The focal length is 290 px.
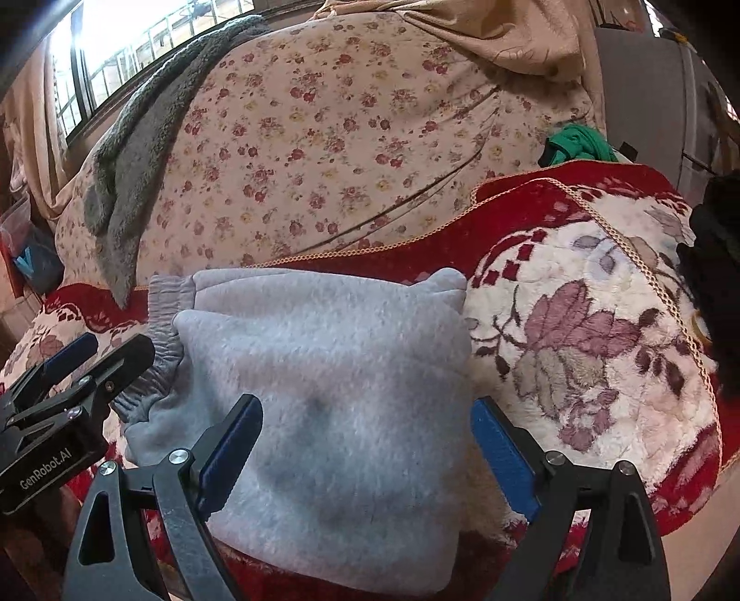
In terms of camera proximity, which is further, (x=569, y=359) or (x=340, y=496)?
(x=569, y=359)

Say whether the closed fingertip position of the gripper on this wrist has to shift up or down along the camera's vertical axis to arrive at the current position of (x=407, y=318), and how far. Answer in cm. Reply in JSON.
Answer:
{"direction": "up", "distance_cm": 3.6}

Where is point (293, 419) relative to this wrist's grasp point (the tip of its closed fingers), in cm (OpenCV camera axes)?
(-4.0, 1.8, 1.5)

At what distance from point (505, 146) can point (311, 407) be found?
53.0 centimetres

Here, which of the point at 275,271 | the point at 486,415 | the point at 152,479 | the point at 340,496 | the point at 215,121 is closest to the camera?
the point at 152,479

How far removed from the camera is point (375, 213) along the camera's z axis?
456 mm

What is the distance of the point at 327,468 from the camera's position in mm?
129

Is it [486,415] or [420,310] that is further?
[420,310]

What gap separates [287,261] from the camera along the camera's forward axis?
49.1 centimetres

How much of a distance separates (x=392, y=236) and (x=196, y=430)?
0.415 meters

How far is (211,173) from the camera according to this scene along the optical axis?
0.457m

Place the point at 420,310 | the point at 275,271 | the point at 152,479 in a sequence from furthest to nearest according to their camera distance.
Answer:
1. the point at 275,271
2. the point at 420,310
3. the point at 152,479

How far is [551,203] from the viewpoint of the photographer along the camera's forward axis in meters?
0.304

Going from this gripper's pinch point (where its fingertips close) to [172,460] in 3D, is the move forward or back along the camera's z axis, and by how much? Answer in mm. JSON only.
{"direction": "back", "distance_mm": 68}

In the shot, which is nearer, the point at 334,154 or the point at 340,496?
the point at 340,496

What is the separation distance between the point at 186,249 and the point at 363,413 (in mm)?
549

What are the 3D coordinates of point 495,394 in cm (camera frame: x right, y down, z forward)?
(12.9, 7.5, 25.5)

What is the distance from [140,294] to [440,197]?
686 mm

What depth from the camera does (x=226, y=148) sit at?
1.444 feet

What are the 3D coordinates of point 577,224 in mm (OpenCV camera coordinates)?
(259, -115, 263)

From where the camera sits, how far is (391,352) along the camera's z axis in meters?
0.166

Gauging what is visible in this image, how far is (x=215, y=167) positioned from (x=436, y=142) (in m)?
0.430

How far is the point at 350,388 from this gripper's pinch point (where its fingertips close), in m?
0.029

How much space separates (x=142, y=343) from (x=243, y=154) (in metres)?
0.485

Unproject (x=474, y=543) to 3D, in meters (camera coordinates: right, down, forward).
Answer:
(0.082, 0.170, 0.153)

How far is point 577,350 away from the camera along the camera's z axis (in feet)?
0.685

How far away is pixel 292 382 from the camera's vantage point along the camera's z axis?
0.155m
